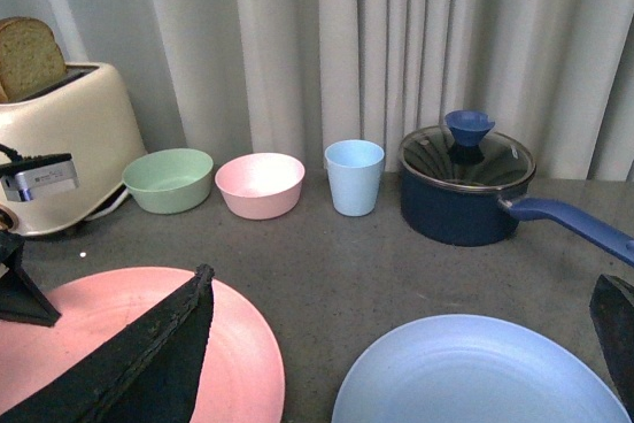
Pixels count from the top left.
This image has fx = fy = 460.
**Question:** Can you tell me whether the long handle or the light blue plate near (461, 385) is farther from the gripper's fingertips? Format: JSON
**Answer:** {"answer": "long handle"}

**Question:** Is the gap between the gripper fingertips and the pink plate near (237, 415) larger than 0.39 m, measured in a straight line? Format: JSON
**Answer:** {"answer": false}

